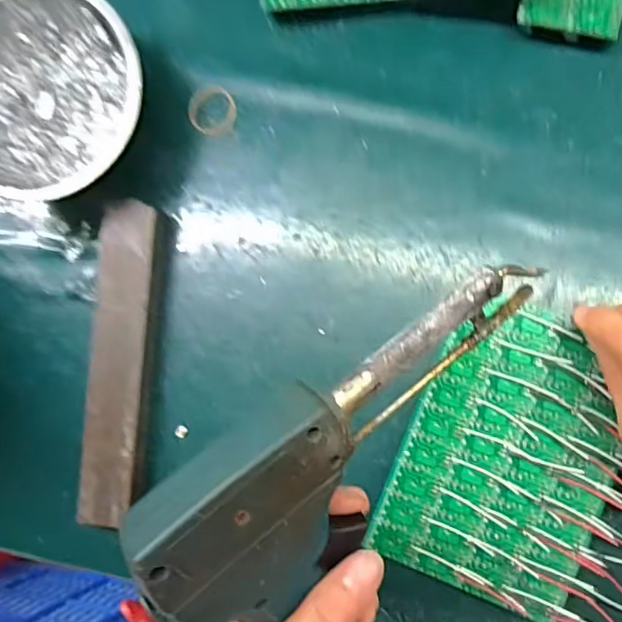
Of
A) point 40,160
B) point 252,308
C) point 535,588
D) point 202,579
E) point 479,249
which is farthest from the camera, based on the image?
point 40,160

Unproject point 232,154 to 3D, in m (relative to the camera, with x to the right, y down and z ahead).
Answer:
(-0.045, -0.095, 0.361)

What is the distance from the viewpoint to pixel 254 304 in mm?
343

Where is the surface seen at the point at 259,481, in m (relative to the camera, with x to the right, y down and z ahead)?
(-0.016, 0.056, 0.166)

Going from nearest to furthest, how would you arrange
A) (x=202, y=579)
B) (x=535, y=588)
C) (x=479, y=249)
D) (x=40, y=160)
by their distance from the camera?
(x=202, y=579) < (x=535, y=588) < (x=479, y=249) < (x=40, y=160)

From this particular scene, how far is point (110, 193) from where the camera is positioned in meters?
0.363

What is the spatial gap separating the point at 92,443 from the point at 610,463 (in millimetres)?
312

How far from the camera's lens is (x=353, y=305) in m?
0.326

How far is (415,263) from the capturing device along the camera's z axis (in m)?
0.319

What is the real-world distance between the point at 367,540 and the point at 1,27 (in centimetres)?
37.8

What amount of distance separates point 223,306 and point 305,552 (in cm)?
19.3

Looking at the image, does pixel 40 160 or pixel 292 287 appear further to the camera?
pixel 40 160

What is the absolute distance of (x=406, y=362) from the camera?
7.34 inches

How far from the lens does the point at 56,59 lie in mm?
389

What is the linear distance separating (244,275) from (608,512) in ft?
0.874

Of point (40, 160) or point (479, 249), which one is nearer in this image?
point (479, 249)

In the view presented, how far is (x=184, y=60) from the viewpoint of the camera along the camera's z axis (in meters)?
0.374

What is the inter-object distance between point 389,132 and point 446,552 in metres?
0.255

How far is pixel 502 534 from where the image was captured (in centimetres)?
26.7

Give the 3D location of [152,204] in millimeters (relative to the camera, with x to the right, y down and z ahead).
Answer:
(-95, -63, 364)

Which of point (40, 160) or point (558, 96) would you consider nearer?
point (558, 96)

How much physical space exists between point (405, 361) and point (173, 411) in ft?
0.658

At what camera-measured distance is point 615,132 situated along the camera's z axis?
300 mm
